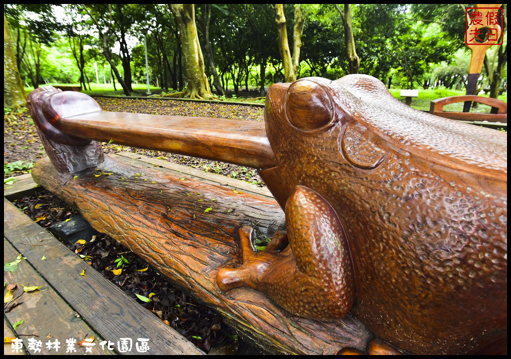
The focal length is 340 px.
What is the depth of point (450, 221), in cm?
80.6
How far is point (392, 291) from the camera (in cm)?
89.5
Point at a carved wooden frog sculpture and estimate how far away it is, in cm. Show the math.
Location: (384, 218)
Opposite edges: (268, 93), (505, 346)
Size in the image = √((505 - 268)² + (346 - 93)²) = 347 px
True size ≈ 95.0 cm
Depth = focal length × true size / size in the image = 340 × 95.0 / 347 = 93.1 cm
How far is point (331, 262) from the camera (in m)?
0.939
